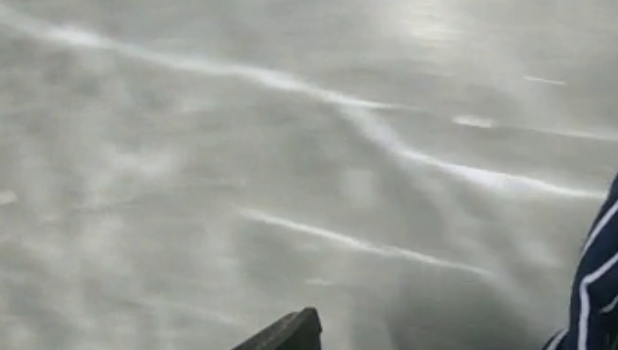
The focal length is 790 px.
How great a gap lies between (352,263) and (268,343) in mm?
46

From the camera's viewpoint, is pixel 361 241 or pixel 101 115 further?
pixel 101 115

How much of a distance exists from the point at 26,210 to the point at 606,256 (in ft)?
0.48

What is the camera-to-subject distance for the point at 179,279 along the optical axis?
0.640ft

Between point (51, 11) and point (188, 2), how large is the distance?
0.122 feet

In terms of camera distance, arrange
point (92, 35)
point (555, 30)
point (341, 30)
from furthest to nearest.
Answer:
point (92, 35) > point (341, 30) > point (555, 30)

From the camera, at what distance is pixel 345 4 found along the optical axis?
0.525 feet

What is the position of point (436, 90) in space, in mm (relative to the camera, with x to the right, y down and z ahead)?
(25, -16, 153)

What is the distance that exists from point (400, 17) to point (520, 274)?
0.06 metres

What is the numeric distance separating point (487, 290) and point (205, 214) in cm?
6.8

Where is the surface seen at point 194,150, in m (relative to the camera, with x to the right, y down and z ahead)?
(-0.024, -0.005, 0.186)

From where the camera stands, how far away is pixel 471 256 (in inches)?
6.13

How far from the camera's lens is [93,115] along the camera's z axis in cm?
19.8

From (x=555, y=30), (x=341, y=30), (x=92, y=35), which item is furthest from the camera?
(x=92, y=35)

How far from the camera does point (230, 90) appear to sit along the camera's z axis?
0.18 meters

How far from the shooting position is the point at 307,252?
0.18 meters

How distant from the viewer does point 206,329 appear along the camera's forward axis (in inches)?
7.63

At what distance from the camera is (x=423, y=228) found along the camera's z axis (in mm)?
160

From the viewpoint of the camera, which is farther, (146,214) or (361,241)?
(146,214)

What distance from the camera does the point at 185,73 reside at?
0.601 ft

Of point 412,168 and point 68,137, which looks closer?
point 412,168

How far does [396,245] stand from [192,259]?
0.171 ft

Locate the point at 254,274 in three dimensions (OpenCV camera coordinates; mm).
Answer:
(-11, 22, 184)
